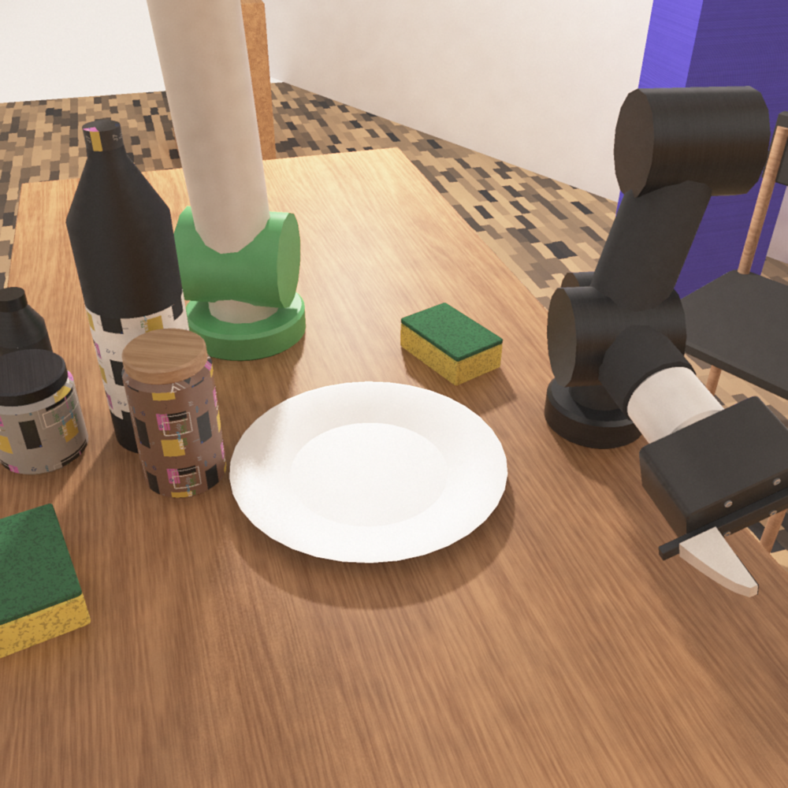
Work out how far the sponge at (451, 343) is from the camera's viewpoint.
92.7 cm
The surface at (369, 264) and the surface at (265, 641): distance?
64.6 cm
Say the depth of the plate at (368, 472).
80.0 cm
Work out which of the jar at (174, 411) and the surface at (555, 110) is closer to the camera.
the jar at (174, 411)
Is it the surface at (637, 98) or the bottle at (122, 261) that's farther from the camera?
the bottle at (122, 261)
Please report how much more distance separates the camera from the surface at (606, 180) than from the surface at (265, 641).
296.4 cm
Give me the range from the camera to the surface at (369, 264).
116.7 cm
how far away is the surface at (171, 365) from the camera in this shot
69.6 cm
